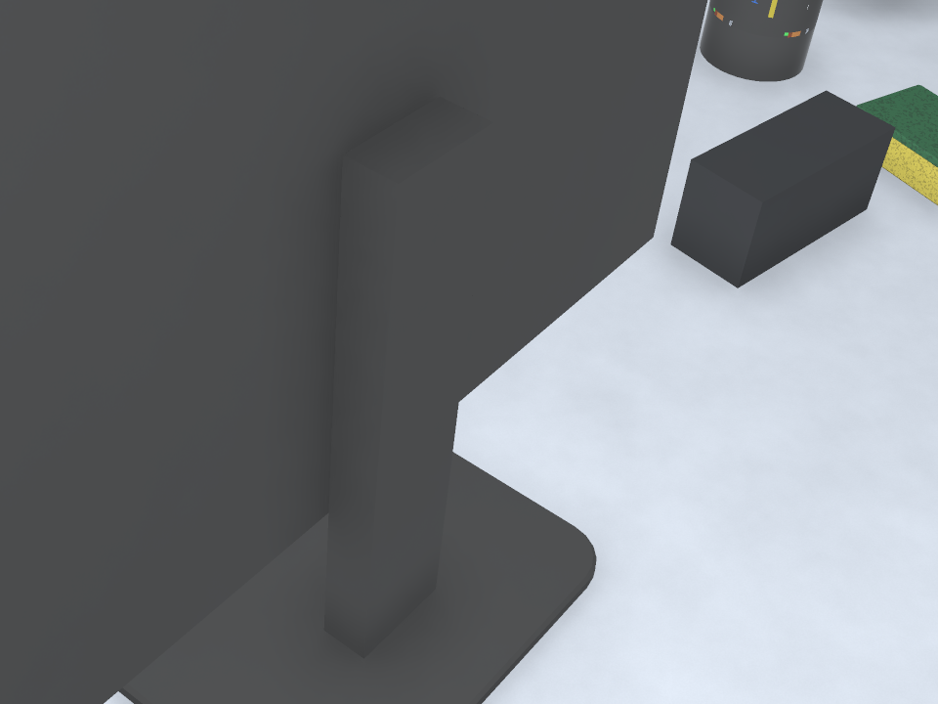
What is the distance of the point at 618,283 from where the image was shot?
0.89 m

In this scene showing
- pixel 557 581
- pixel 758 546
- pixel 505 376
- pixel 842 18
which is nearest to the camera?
pixel 557 581

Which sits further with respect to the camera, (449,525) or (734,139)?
(734,139)

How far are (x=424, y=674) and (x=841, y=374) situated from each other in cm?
35.3

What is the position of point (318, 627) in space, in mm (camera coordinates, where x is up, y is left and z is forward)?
(-132, 72, 652)

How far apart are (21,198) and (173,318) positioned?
0.09 m

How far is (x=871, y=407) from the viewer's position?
2.699 ft

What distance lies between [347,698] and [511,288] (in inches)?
8.06

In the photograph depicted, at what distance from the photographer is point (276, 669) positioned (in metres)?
0.63

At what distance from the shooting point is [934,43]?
1.19 metres

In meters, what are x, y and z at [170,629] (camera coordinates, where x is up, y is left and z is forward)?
(-0.108, 0.117, 0.532)

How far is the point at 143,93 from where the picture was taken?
379mm

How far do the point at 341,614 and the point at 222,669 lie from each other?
60 millimetres

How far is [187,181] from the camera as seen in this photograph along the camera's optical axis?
41.2cm

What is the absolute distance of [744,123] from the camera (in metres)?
1.06

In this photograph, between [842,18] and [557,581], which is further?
[842,18]

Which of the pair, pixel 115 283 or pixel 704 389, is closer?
pixel 115 283

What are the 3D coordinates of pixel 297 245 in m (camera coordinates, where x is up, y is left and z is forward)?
(0.037, 0.060, 0.479)

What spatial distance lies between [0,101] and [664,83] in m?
0.41

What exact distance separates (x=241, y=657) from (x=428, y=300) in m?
0.22

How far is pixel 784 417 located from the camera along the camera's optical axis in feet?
2.65

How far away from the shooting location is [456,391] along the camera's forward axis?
58.4 cm

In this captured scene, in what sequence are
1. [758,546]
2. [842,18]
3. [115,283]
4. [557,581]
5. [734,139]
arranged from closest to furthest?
1. [115,283]
2. [557,581]
3. [758,546]
4. [734,139]
5. [842,18]
